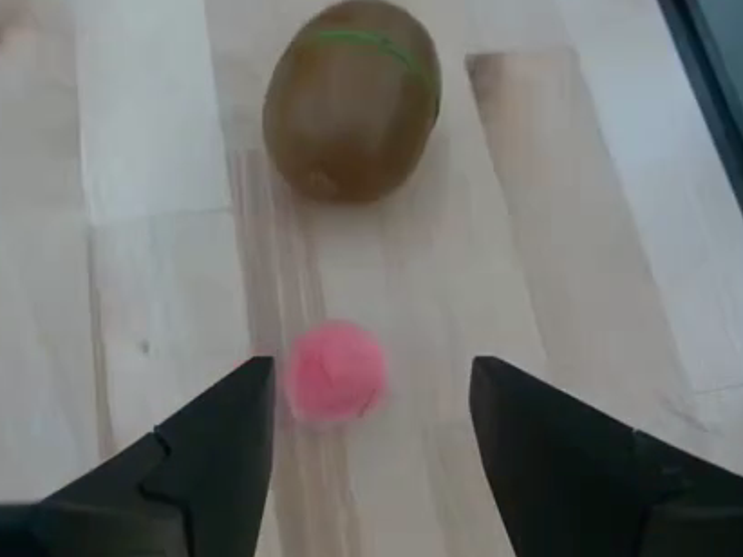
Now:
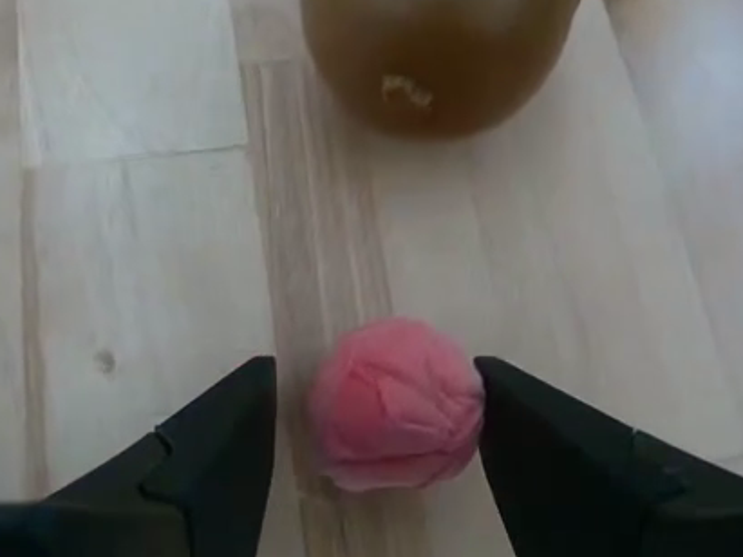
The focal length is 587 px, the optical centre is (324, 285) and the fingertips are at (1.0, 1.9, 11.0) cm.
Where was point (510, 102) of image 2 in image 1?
[389, 185]
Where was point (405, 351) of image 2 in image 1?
[344, 345]
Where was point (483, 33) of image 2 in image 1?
[365, 148]
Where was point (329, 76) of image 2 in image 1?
[279, 169]
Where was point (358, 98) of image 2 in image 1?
[297, 183]
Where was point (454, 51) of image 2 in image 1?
[349, 159]
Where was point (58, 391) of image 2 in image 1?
[115, 369]
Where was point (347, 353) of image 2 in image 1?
[304, 344]
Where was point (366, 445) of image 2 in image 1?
[317, 401]
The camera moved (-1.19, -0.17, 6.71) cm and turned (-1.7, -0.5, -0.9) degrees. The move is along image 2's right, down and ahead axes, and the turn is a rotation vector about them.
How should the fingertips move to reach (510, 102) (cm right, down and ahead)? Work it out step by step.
In image 1: (389, 185)
Lens distortion: small
Corrected for the turn = (389, 185) rotated by (1.7, 0.5, 0.9) degrees = (396, 168)
Parallax in x = 396 − 510 = -114 px
Pixels from centre = 396 − 324 = 72 px
Depth = (focal length × move right − pixels from centre × move ahead) / parallax = (587 × (-1.19) − 72 × 6.71) / (-114) = (-698.53 − 483.12) / (-114) = -1181.65 / (-114) = 10.4 cm
Right of the camera = (x − centre x) × depth / focal length = (510 − 324) × 10.4 / 587 = 3.3 cm
Down from the camera = (y − centre y) × depth / focal length = (102 − 285) × 10.4 / 587 = -3.2 cm
From the fingertips = (right, down, depth) − fingertips = (3.3, -3.2, 10.4) − (1.0, 1.9, 11.0) = (2.3, -5.1, -0.6) cm
Would the fingertips close on that exact spot? no
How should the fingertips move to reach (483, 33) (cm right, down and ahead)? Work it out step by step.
In image 1: (365, 148)
Lens distortion: small
Corrected for the turn = (365, 148) rotated by (1.7, 0.5, 0.9) degrees = (373, 130)
Parallax in x = 373 − 483 = -110 px
Pixels from centre = 373 − 324 = 49 px
Depth = (focal length × move right − pixels from centre × move ahead) / parallax = (587 × (-1.19) − 49 × 6.71) / (-110) = (-698.53 − 328.79) / (-110) = -1027.32 / (-110) = 9.3 cm
Right of the camera = (x − centre x) × depth / focal length = (483 − 324) × 9.3 / 587 = 2.5 cm
Down from the camera = (y − centre y) × depth / focal length = (33 − 285) × 9.3 / 587 = -4.0 cm
From the fingertips = (right, down, depth) − fingertips = (2.5, -4.0, 9.3) − (1.0, 1.9, 11.0) = (1.5, -5.9, -1.7) cm
Would the fingertips close on that exact spot? no
